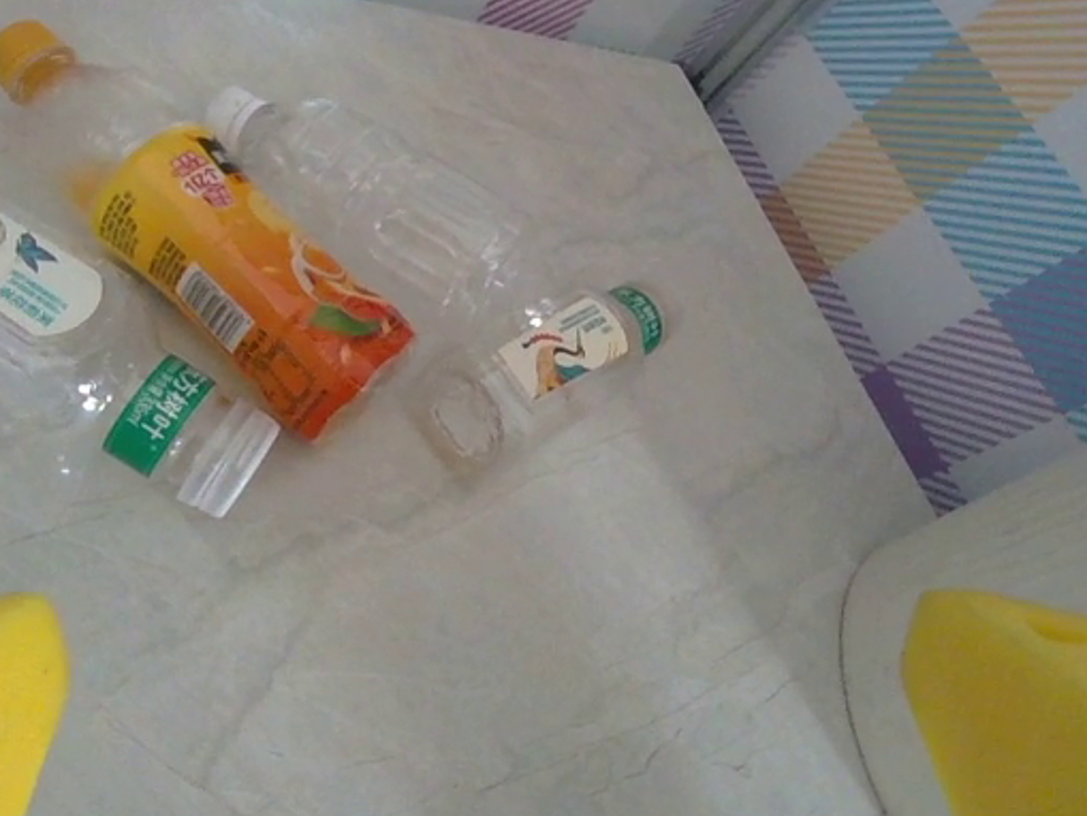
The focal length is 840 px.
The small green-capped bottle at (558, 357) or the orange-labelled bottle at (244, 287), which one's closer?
the orange-labelled bottle
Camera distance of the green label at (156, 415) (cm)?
27.5 centimeters
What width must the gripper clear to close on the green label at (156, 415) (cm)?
1.8 centimeters
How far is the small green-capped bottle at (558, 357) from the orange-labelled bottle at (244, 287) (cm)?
13.5 centimeters
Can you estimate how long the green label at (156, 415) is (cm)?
3.9 centimeters
